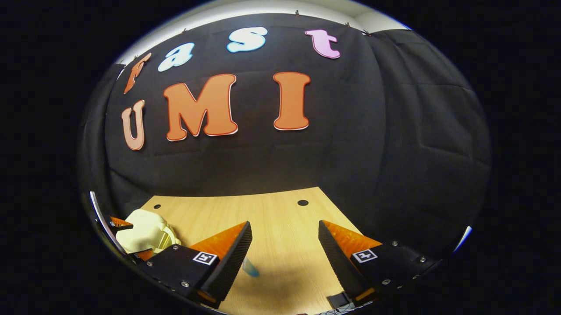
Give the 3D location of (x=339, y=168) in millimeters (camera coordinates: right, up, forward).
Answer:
(326, -44, 733)

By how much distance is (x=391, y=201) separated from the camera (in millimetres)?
485

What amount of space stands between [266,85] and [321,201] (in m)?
0.631

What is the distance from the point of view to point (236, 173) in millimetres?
643

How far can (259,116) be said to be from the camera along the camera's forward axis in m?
0.541

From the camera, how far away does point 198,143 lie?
1.776ft

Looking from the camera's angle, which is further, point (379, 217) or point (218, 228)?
point (379, 217)

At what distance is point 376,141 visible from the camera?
0.529 m

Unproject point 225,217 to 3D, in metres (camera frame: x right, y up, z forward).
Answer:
(-0.238, -0.272, 0.529)

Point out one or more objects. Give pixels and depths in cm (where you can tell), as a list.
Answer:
- suitcase [144,232]
- black cloth wall [263,166]: 65.1 cm

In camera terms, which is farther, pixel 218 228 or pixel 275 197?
pixel 275 197

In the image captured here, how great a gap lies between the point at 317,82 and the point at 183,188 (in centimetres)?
90.8

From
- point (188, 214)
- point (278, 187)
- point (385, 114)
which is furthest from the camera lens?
point (278, 187)

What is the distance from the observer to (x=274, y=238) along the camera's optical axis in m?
0.418

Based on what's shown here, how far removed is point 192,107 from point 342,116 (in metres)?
0.686

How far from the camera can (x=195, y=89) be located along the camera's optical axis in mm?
428

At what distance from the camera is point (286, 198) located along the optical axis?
2.182 ft

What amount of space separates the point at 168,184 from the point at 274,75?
83.2 cm
